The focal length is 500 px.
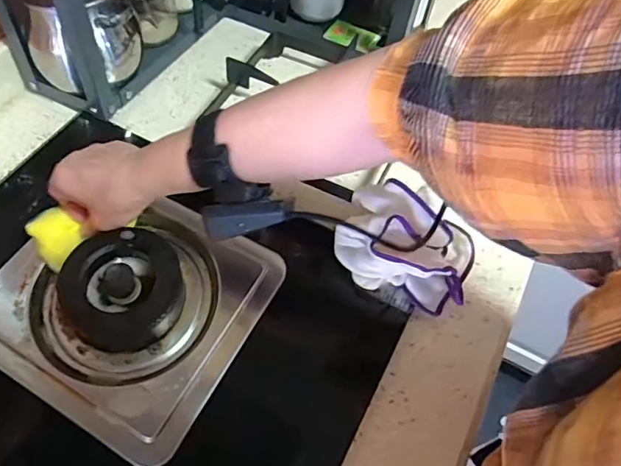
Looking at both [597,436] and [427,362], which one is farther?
[427,362]

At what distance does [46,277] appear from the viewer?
44.2 cm

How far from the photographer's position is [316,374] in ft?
2.037

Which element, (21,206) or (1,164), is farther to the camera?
(21,206)

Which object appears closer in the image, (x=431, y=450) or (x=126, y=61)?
(x=431, y=450)

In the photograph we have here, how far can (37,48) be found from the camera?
1.726ft

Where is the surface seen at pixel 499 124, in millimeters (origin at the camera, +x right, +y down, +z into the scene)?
(85, -50, 240)

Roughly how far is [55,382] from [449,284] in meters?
0.349

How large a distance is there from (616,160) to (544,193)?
0.039 metres

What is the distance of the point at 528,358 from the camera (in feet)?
3.758

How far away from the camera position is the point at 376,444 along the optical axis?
1.333 ft

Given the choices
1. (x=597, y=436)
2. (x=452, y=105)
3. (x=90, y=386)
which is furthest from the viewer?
(x=90, y=386)

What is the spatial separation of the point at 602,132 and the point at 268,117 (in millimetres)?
190

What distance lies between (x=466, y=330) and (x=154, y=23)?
1.729 ft

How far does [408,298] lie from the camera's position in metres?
0.461

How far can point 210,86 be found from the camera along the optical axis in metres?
0.613

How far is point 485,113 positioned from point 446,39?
0.137ft

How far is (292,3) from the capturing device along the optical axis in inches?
26.38

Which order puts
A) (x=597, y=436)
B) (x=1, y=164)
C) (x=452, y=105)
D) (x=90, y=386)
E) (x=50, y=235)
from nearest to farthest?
1. (x=597, y=436)
2. (x=452, y=105)
3. (x=90, y=386)
4. (x=50, y=235)
5. (x=1, y=164)

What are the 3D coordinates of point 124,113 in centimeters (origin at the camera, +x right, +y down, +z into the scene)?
(-22.3, -14.3, 57.9)

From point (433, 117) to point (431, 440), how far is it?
0.273m

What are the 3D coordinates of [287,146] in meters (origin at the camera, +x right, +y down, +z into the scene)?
(-0.016, -0.057, 0.330)

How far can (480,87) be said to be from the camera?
24.2cm
